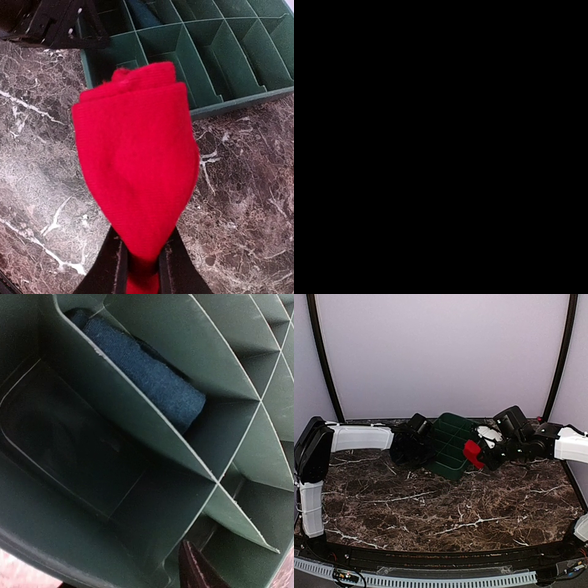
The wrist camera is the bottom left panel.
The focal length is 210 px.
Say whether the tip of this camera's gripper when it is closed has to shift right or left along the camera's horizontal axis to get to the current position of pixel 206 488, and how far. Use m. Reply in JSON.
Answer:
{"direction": "right", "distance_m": 0.031}

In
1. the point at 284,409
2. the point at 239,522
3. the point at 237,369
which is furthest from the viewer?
the point at 284,409

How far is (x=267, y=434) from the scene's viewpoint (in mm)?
134

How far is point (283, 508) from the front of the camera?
0.526 feet

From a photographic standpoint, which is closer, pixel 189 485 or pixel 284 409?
pixel 189 485

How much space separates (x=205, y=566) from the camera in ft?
0.22

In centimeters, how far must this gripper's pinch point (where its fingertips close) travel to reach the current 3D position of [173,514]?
2.5

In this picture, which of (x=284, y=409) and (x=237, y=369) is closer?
(x=237, y=369)

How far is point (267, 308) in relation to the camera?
0.479 feet

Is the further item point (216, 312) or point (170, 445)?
point (216, 312)

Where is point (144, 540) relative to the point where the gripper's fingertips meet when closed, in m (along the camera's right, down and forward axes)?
(0.001, 0.001, 0.014)

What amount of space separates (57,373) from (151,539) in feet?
0.36

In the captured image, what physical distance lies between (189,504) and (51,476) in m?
0.08

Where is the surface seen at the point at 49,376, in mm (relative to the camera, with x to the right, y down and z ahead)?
(-60, -40, 116)

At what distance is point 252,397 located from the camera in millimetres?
116

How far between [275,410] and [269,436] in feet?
0.22

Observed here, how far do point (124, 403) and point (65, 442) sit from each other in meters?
0.05

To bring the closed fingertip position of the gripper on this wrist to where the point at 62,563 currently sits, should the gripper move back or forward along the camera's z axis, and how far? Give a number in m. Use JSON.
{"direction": "back", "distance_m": 0.035}

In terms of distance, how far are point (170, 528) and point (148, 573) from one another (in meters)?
0.03

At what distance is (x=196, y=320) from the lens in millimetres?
98

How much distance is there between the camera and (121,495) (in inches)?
5.65

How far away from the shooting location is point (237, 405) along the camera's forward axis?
125mm

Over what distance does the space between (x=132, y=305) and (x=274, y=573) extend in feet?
0.73

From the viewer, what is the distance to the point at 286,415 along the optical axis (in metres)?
0.18

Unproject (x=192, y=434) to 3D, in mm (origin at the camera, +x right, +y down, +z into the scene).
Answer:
(30, -4, 137)

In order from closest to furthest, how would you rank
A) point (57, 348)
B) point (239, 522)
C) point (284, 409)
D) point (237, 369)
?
point (57, 348) → point (237, 369) → point (239, 522) → point (284, 409)

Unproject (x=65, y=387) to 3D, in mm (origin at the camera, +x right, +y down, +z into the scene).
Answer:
(-50, -33, 122)
